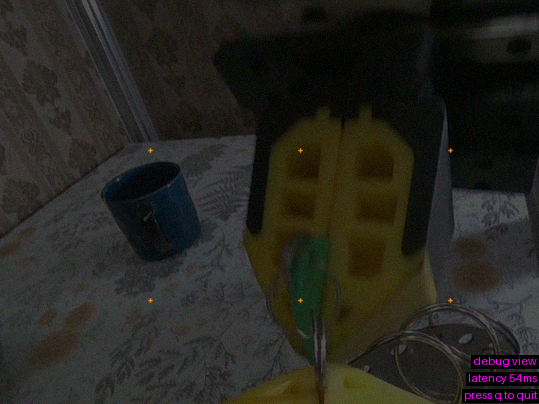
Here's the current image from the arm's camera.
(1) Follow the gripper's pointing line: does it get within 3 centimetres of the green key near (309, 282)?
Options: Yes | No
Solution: Yes
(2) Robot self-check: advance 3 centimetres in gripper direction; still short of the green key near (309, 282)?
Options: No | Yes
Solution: No
